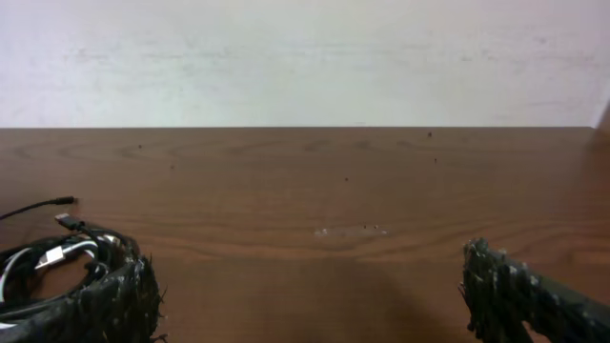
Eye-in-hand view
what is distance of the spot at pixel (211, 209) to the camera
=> Roughly 0.398 m.
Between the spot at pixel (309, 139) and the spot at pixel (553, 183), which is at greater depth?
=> Looks like the spot at pixel (309, 139).
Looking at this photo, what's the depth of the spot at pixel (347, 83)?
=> 0.567 m from the camera.
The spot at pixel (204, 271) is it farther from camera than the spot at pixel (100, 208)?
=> No.
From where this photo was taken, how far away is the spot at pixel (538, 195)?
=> Looks like 0.406 m.
